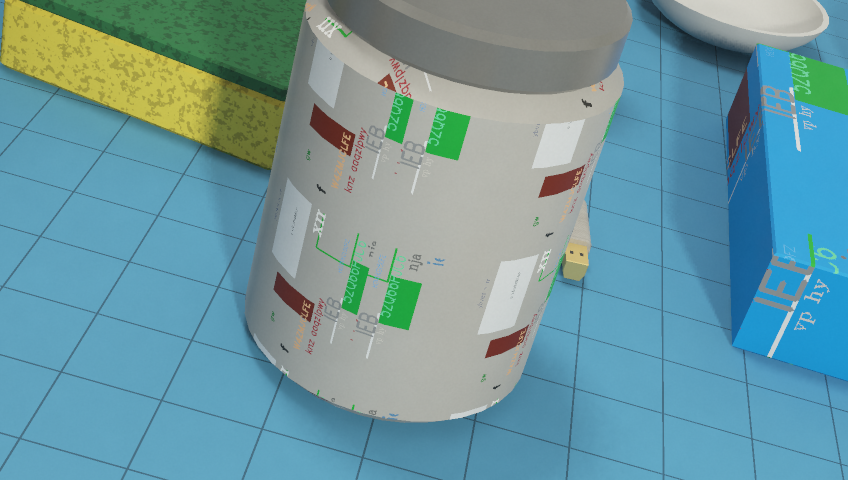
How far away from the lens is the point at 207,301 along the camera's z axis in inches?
16.29

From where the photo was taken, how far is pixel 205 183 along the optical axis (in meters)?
0.468

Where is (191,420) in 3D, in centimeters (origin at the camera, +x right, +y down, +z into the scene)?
(-6.3, 4.9, 36.9)

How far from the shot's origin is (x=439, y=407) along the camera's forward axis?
38.0cm

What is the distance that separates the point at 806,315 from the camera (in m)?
0.449

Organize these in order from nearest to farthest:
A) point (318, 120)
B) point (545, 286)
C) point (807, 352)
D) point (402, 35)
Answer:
point (402, 35) < point (318, 120) < point (545, 286) < point (807, 352)

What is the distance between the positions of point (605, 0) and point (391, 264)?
0.290 ft

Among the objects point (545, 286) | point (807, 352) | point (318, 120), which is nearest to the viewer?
point (318, 120)

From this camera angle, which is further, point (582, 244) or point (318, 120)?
point (582, 244)

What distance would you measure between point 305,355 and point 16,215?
0.375 feet

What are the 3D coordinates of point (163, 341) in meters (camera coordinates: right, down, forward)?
(-0.075, 0.029, 0.393)

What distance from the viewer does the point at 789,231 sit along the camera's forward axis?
454mm

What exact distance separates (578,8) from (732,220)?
202 millimetres

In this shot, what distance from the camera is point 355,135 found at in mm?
340

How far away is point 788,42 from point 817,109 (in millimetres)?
122

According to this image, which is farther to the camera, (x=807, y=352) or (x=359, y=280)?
(x=807, y=352)

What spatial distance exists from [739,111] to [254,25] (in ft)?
0.705

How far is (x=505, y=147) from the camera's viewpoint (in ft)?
1.094

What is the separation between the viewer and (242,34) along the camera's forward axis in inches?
19.28

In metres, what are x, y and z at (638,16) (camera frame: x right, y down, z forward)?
(0.109, -0.113, 0.691)

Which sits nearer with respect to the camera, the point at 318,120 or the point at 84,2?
the point at 318,120

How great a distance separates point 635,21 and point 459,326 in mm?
359

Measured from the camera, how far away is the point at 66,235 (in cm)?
42.4
